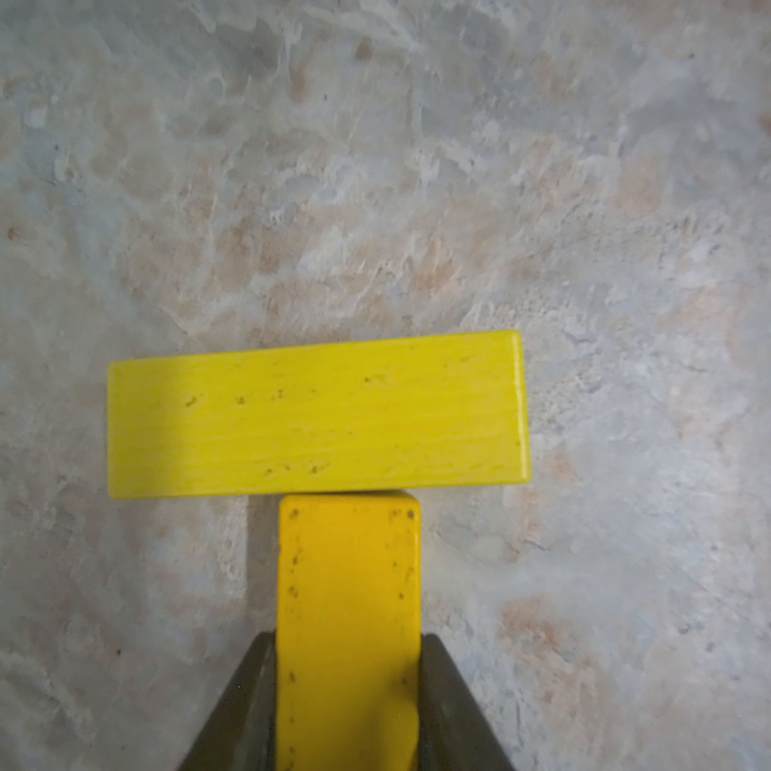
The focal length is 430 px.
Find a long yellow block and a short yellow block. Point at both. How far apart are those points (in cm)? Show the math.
Long yellow block: at (317, 414), depth: about 8.6 cm
Short yellow block: at (348, 567), depth: about 8.2 cm
Gap across the image: about 2.8 cm
Depth gap = 8.6 - 8.2 = 0.4 cm
Total distance = sqrt(gap across the image^2 + depth gap^2) = sqrt(2.8^2 + 0.4^2) = 2.8 cm
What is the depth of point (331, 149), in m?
0.100
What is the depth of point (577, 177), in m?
0.095
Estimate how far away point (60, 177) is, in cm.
10.8
